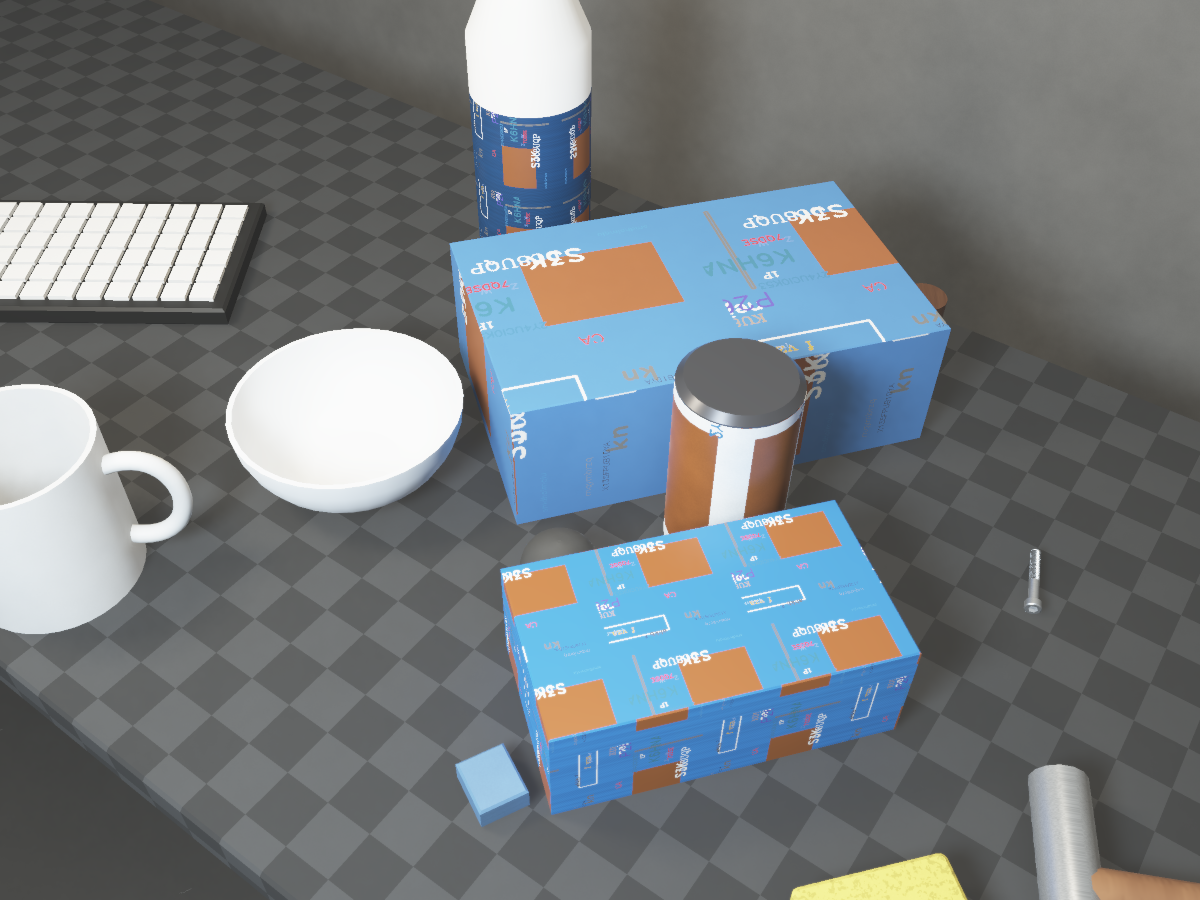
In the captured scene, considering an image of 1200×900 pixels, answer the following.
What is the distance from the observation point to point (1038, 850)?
0.521 metres

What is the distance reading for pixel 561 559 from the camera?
571 millimetres

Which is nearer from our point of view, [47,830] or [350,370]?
[350,370]

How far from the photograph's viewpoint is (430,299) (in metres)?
0.819

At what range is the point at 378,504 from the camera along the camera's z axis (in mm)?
647

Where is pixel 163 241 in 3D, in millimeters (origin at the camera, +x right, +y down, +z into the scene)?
(-311, -149, 835)

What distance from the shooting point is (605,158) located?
1.210 metres

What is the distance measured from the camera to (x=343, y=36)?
1340mm

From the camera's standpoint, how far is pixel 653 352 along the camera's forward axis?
2.118ft

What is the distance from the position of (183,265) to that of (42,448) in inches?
8.63

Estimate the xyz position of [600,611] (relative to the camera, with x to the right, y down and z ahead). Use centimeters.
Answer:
(0.0, 7.6, 54.9)

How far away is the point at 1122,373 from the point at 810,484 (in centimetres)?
45.0

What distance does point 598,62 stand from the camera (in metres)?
1.141

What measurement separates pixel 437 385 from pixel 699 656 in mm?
263

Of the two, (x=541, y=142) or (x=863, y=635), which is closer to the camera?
(x=863, y=635)

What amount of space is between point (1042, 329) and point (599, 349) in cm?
54.1

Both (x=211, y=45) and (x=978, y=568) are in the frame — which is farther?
(x=211, y=45)
